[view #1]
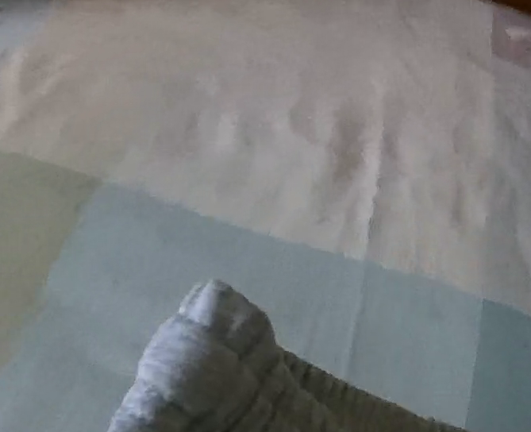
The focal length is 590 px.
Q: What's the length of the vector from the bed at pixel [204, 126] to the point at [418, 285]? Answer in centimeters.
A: 16.6 centimeters.
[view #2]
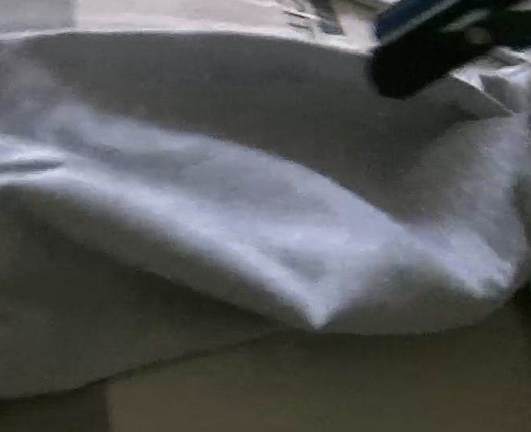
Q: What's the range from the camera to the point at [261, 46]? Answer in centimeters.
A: 19.9 centimeters.
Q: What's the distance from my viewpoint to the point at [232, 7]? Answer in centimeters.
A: 26.2 centimeters.
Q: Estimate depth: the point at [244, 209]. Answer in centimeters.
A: 18.7 centimeters.
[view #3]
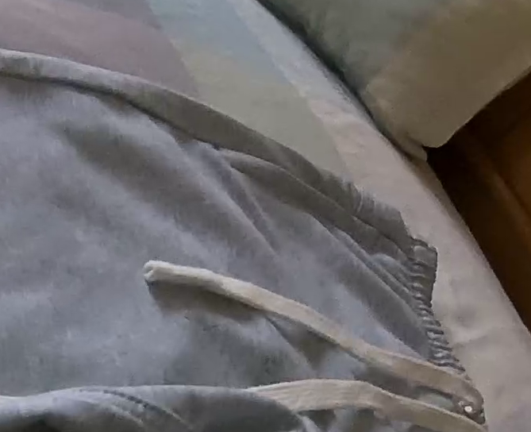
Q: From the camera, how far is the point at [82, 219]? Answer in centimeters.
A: 24.5 centimeters.
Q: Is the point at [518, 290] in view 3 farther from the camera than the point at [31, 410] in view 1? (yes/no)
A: Yes.
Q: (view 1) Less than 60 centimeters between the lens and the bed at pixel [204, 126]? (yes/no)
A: Yes.
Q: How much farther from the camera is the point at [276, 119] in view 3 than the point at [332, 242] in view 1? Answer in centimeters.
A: 15.5 centimeters.
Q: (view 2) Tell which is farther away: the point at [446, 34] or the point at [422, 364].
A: The point at [422, 364].
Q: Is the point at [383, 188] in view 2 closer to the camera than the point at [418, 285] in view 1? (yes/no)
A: Yes.
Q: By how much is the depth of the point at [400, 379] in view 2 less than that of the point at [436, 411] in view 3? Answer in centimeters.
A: 12.8 centimeters.
